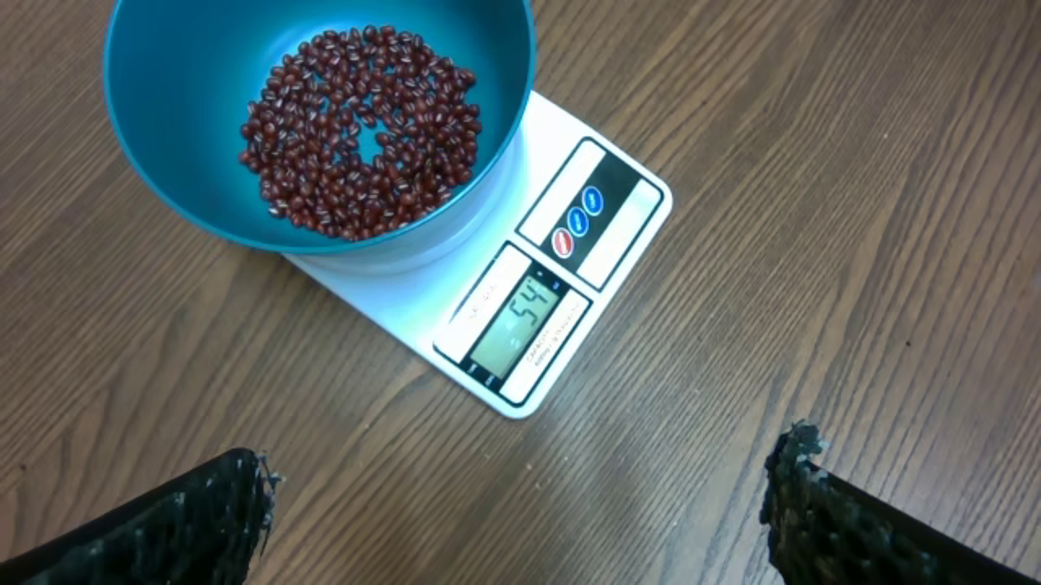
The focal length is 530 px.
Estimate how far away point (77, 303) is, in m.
0.286
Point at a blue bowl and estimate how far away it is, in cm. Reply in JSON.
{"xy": [192, 49], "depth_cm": 23.6}
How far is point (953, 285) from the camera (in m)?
0.298
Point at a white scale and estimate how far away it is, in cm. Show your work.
Pixel: (490, 286)
Edge pixels: (404, 342), (568, 116)
Size in pixels = sqrt((568 - 404)**2 + (342 - 116)**2) = 279 px
Physical size ~ 14.9 cm
Depth = focal length * physical size / size in pixels = 530 * 14.9 / 279 = 28.3 cm
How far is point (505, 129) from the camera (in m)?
0.233
